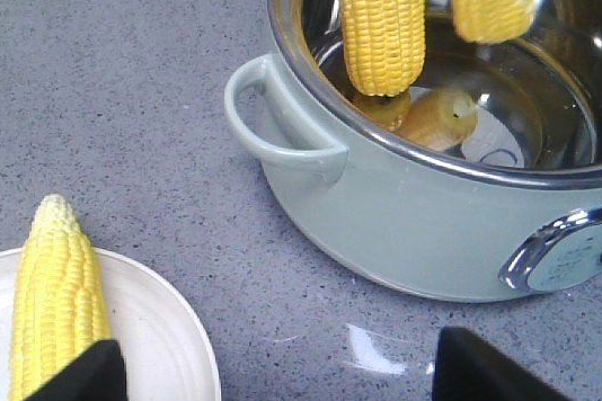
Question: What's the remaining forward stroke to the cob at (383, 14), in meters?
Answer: approximately 0.244 meters

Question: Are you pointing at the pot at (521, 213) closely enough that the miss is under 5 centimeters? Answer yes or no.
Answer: no

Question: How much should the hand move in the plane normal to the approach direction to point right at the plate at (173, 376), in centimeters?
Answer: left 5.6 centimeters, then down 11.5 centimeters

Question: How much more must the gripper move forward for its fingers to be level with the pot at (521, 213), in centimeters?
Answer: approximately 13.0 centimeters

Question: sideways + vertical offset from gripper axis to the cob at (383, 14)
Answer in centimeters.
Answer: right 6.3 centimeters, then up 6.9 centimeters

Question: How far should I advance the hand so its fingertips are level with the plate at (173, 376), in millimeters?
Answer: approximately 156 millimeters

